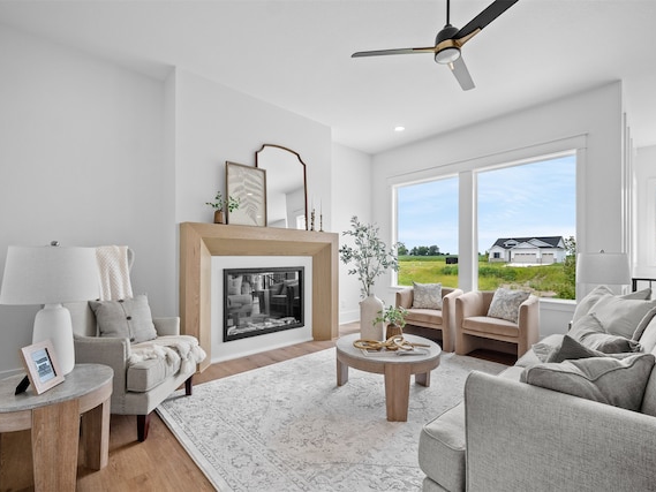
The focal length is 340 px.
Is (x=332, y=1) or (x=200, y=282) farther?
(x=200, y=282)

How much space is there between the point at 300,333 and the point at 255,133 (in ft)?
8.36

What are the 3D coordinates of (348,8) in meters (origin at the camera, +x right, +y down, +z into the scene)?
(0.16, -1.78, 2.50)

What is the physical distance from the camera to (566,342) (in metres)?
1.24

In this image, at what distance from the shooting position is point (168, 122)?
3.50 m

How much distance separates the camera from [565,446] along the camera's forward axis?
93 centimetres

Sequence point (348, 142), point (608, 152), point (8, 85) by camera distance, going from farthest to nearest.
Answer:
1. point (348, 142)
2. point (608, 152)
3. point (8, 85)

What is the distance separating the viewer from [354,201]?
227 inches

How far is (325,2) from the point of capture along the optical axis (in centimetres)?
246

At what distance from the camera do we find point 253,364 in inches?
137

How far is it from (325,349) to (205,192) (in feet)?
7.29

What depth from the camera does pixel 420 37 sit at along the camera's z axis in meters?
2.81

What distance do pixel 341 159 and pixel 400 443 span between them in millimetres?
4449

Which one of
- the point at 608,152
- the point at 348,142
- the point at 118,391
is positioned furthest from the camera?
the point at 348,142

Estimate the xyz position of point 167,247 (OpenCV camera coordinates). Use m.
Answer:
(-1.62, 0.01, 3.47)

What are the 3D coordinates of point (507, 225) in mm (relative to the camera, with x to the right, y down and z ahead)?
(2409, -278, 4388)

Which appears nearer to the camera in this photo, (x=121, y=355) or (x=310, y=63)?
(x=121, y=355)

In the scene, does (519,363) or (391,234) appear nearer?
(519,363)

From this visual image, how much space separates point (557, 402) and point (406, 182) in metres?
4.85

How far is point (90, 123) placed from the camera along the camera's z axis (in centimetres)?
323

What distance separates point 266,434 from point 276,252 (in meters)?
2.29

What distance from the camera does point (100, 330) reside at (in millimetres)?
2568

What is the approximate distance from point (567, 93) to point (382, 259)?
2819 millimetres
